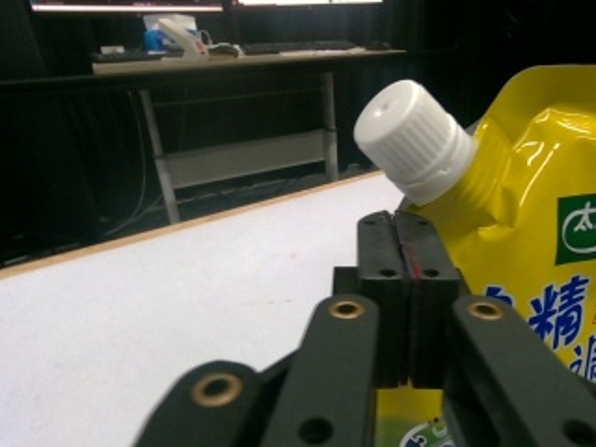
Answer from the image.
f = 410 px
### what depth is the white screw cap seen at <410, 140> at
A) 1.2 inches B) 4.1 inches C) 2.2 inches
B)

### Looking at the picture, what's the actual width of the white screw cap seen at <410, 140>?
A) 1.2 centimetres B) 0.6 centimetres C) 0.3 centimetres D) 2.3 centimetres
D)

